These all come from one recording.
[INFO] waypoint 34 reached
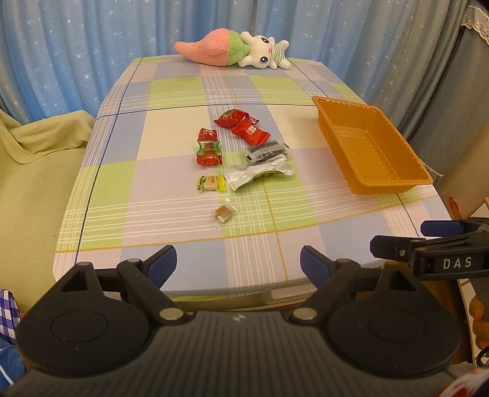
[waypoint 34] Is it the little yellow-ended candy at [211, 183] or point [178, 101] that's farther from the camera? Point [178, 101].
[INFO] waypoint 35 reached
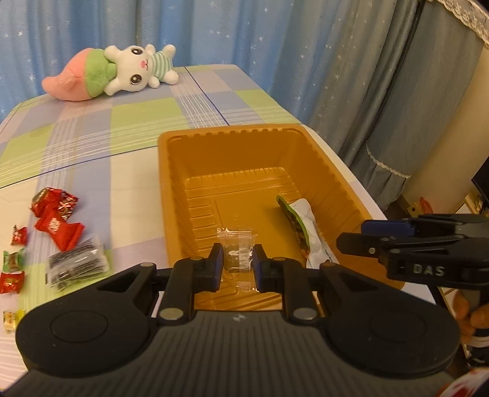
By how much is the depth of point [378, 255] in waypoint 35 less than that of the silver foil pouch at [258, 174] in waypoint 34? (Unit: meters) 0.22 m.
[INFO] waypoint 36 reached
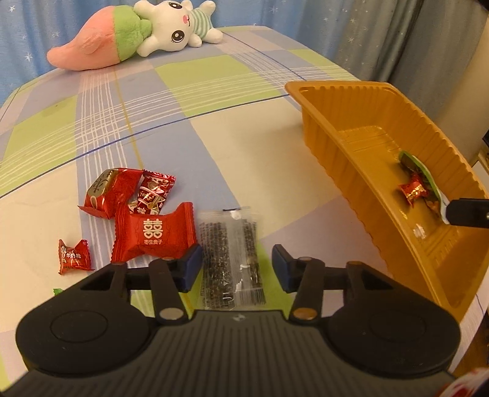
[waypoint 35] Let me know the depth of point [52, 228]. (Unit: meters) Approx. 0.21 m.
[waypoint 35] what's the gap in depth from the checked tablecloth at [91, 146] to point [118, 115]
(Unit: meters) Approx. 0.07 m.
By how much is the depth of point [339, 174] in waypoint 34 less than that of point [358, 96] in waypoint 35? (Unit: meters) 0.62 m.
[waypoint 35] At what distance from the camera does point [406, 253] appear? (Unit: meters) Approx. 0.11 m.
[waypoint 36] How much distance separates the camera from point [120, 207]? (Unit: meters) Approx. 0.16 m.
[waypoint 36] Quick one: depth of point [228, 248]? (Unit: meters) Approx. 0.15 m.
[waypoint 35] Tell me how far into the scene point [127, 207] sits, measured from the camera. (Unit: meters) Approx. 0.28 m.
